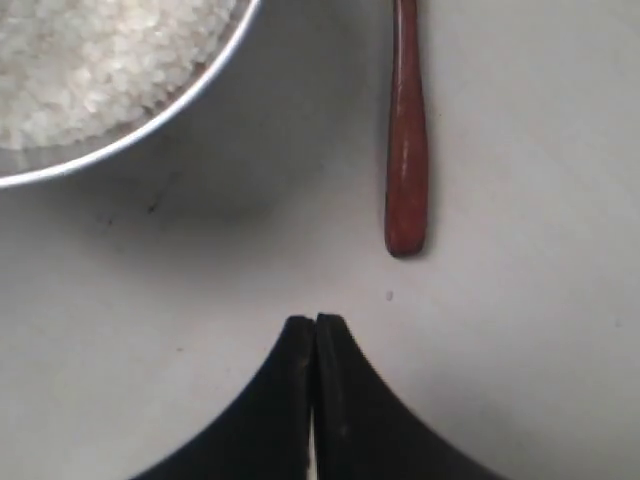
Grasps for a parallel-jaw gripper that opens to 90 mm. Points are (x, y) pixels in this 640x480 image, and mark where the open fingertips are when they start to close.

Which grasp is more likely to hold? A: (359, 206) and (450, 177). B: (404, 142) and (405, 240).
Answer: A

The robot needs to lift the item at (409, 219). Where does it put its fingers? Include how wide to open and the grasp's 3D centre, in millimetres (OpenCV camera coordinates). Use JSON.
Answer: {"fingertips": [[358, 188], [452, 185]], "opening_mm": 37, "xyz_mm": [33, -12, 187]}

